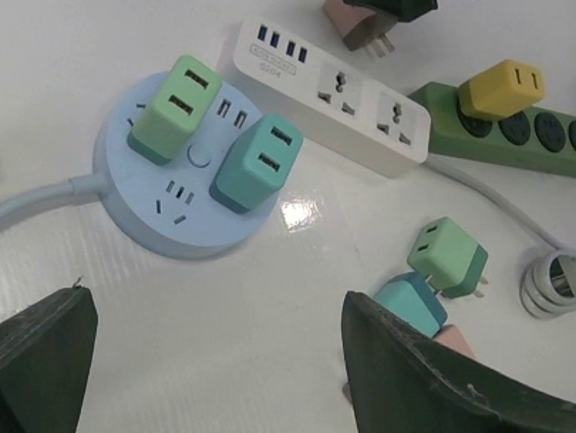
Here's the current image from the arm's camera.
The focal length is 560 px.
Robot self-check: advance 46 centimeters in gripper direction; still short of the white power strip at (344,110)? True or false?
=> False
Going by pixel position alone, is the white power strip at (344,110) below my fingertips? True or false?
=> False
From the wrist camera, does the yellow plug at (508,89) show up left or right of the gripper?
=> right
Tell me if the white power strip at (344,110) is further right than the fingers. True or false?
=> True
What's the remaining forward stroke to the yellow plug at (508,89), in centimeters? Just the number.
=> 24.3
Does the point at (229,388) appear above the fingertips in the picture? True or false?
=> False
